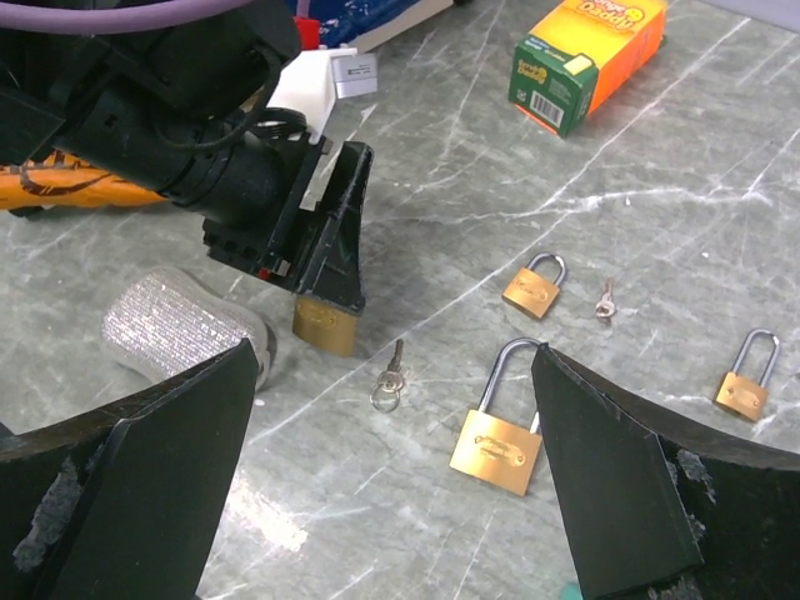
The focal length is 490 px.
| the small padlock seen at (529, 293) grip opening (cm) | 4 |
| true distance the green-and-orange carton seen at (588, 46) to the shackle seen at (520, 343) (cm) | 26 |
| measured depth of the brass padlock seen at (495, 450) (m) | 0.35 |
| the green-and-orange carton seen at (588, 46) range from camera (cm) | 41 |
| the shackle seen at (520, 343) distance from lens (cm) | 39 |
